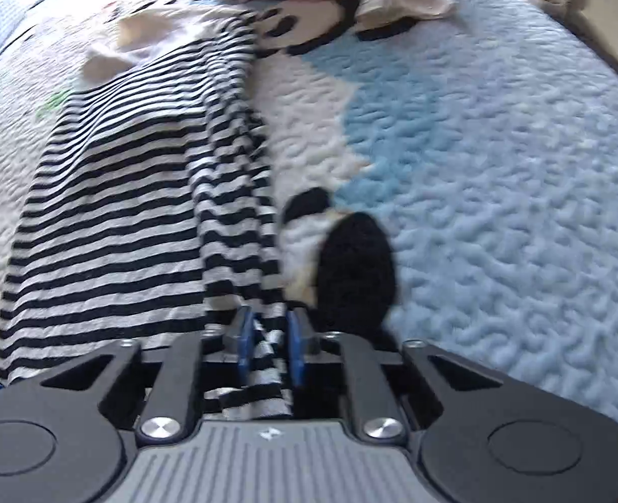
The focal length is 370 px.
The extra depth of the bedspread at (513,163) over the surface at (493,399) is 13.2 cm.
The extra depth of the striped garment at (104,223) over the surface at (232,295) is 4.0 cm.
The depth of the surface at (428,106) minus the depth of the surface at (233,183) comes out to 3.1 cm.
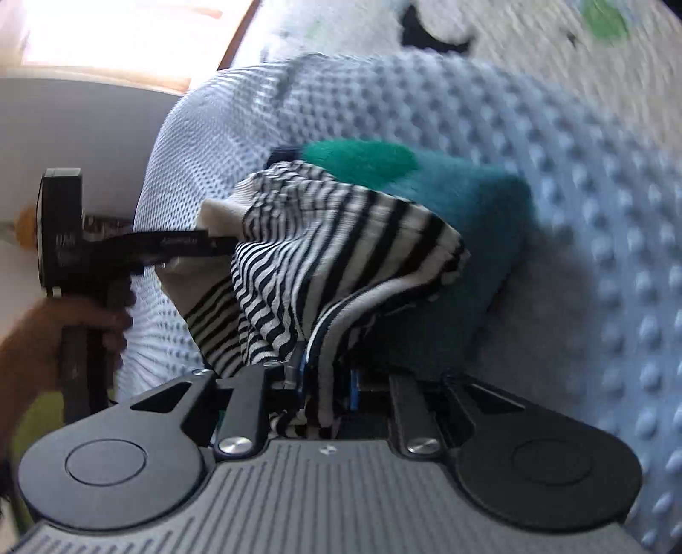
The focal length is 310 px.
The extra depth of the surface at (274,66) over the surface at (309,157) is 18.3 cm.
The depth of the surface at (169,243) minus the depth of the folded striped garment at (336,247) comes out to 12.6 cm.
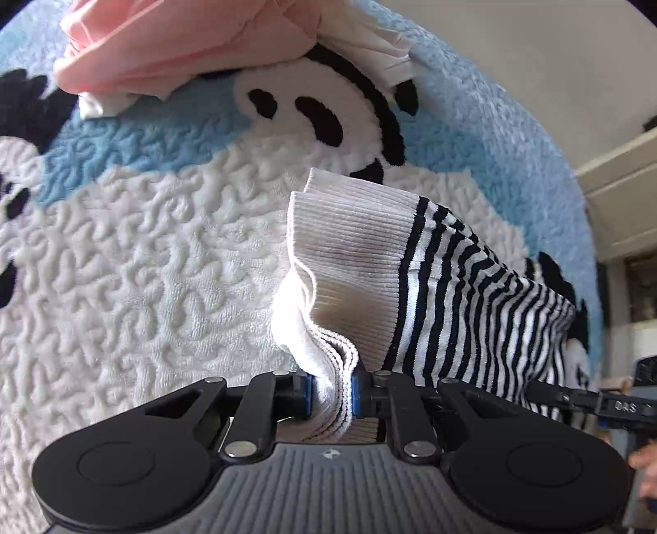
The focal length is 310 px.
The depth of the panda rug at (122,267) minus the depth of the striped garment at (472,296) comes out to -6.3 cm.
